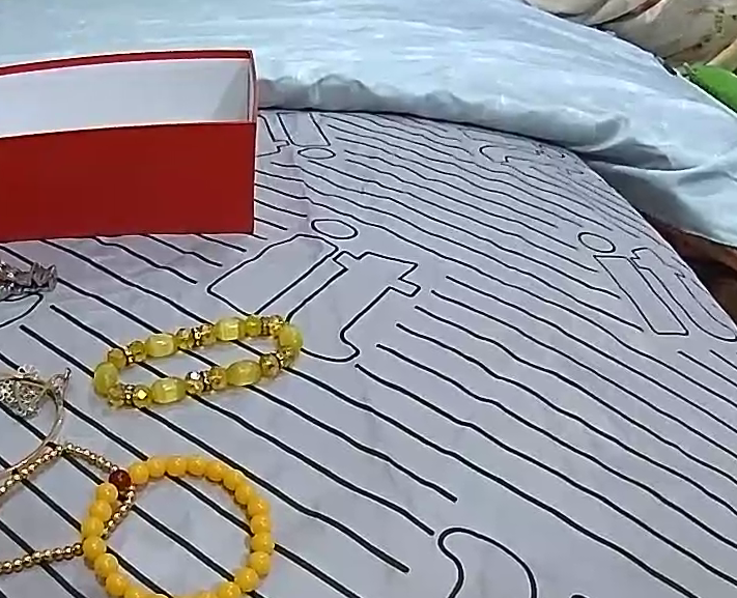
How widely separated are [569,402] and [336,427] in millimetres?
109

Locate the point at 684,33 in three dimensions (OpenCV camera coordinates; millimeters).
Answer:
(680, -587, 1163)

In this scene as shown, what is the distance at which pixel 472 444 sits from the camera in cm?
24.8

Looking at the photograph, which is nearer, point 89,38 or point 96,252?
point 96,252

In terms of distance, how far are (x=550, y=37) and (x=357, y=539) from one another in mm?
994

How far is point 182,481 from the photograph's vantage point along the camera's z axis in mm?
212

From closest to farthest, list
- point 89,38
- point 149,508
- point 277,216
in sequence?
1. point 149,508
2. point 277,216
3. point 89,38

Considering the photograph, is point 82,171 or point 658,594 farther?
point 82,171

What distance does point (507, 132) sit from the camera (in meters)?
0.581

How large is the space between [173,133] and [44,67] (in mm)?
216

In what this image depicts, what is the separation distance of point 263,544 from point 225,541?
14mm

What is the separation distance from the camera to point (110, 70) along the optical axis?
445 millimetres

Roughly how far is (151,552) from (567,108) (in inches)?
21.87

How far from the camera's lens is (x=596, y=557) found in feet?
0.697

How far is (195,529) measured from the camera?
197mm

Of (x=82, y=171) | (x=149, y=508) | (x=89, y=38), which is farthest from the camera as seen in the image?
(x=89, y=38)

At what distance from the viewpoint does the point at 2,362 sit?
0.247 metres

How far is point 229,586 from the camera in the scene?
178mm

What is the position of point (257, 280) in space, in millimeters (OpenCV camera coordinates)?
(-54, -10, 315)

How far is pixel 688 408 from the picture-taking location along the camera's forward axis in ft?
0.955

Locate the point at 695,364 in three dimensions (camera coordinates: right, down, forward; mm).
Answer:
(181, 26, 322)

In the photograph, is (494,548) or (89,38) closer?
(494,548)

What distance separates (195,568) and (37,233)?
228 millimetres
